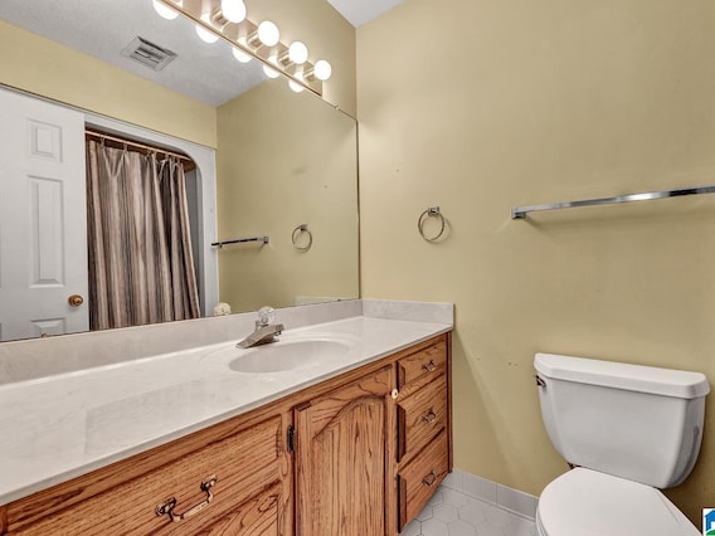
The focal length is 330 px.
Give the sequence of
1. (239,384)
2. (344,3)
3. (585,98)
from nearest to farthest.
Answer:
1. (239,384)
2. (585,98)
3. (344,3)

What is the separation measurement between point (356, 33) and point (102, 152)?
150cm

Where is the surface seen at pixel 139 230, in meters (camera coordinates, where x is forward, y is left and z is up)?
(1.04, 0.66, 0.11)

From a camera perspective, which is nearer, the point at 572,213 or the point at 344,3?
the point at 572,213

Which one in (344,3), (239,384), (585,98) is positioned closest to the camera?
(239,384)

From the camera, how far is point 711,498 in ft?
3.25

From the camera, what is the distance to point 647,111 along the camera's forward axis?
3.52 ft

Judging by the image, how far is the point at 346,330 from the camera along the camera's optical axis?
1485 millimetres

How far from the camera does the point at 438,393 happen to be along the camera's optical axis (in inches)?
55.7

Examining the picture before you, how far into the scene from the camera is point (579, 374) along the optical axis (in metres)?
1.05

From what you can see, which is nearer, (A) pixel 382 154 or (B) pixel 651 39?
(B) pixel 651 39

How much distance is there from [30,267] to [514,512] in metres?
1.84

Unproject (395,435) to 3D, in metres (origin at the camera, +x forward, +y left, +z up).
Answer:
(1.15, -0.14, -0.59)

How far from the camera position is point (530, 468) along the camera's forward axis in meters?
1.31

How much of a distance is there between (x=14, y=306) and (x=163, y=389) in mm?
433

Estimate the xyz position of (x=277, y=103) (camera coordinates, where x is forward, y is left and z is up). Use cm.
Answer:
(148, 35, 73)

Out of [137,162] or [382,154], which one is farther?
[382,154]

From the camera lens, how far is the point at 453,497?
145 cm

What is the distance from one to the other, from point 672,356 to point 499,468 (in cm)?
79

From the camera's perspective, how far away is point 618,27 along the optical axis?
44.2 inches

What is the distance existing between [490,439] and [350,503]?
2.45ft

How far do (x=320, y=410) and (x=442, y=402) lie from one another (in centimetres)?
78

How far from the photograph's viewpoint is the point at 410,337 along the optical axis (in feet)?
4.12
